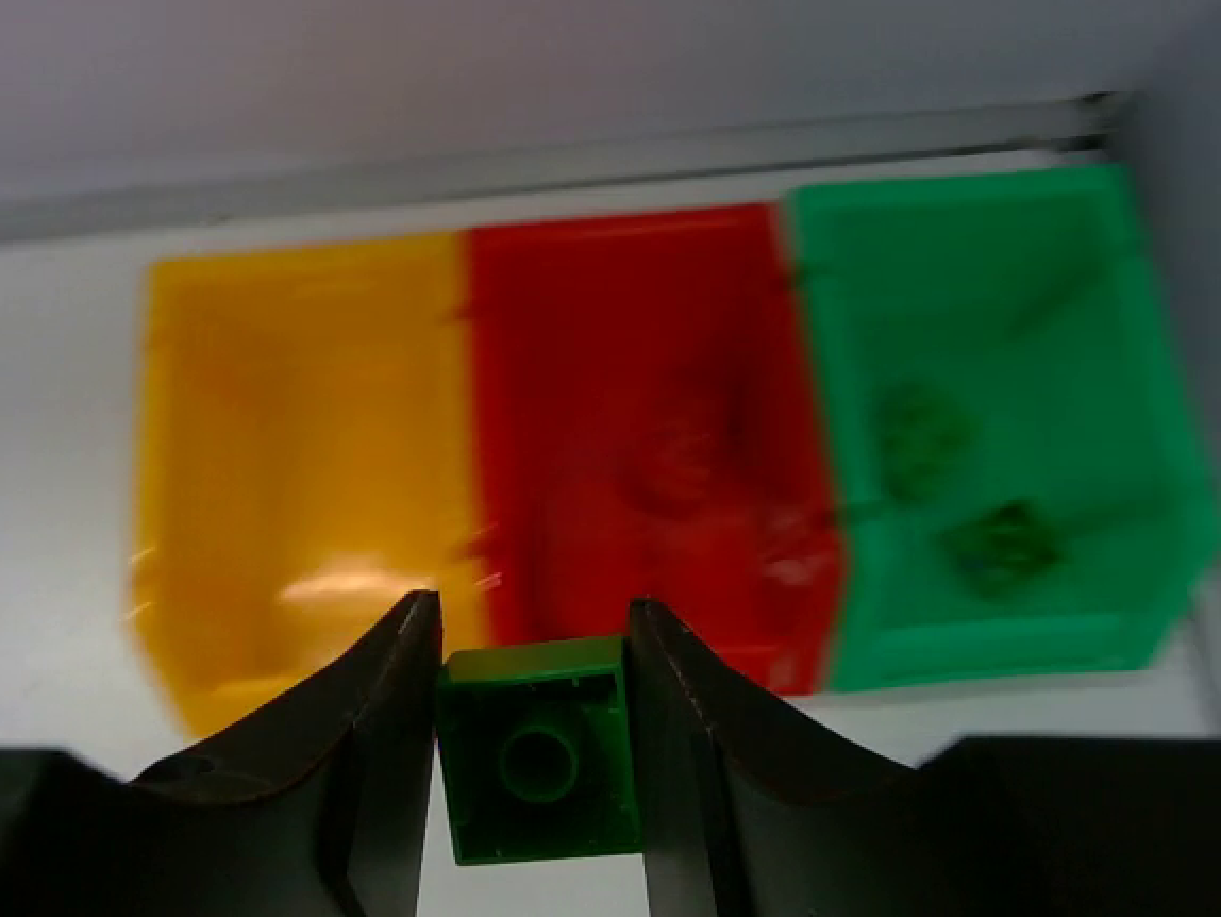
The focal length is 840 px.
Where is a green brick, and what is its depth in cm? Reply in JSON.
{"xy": [532, 732], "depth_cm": 12.9}
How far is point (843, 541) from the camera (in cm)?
27.2
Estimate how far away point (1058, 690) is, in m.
0.335
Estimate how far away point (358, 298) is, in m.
0.337
